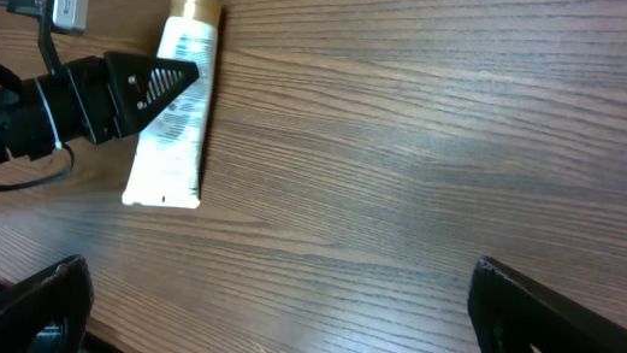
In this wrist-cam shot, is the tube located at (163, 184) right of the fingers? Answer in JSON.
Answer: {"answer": false}
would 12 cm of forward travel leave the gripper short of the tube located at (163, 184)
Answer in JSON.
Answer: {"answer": true}
